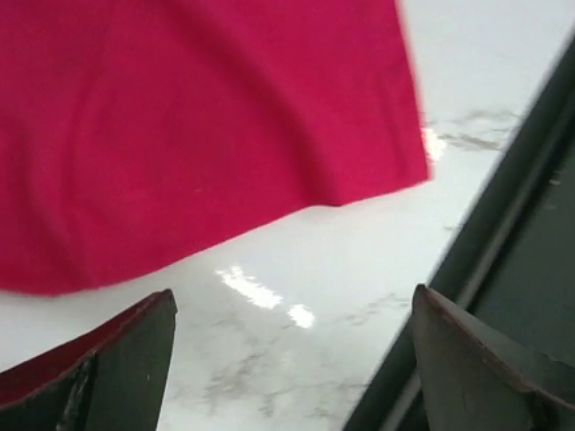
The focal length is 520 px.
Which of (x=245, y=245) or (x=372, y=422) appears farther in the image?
(x=372, y=422)

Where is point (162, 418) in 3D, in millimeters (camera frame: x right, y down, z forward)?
(-66, 108, 269)

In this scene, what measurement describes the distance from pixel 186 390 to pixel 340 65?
186 mm

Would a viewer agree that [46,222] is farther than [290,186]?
No

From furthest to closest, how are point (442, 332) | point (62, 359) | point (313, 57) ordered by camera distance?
point (313, 57)
point (442, 332)
point (62, 359)

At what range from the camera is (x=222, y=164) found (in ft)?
0.827

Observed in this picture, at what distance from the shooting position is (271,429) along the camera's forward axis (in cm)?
28.8

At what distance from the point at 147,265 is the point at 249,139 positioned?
0.259ft

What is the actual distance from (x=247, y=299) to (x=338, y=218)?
6.5 centimetres

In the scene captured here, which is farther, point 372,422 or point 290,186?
point 372,422

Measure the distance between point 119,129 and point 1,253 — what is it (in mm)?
76

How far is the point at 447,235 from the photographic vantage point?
0.974 ft

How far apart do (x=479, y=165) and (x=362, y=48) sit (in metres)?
0.097

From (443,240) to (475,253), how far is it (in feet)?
0.079

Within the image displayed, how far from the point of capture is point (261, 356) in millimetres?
279

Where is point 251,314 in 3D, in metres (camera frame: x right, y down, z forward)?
(-0.019, 0.053, 0.273)

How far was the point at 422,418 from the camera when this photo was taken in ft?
1.029

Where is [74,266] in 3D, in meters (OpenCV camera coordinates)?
(-0.099, 0.024, 0.240)

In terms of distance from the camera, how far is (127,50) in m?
0.233

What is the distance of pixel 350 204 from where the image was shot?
0.910 feet

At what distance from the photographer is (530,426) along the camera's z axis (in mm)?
71

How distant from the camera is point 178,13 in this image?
23.6 cm

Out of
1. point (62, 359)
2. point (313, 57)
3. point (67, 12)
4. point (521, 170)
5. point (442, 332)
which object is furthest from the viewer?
point (521, 170)
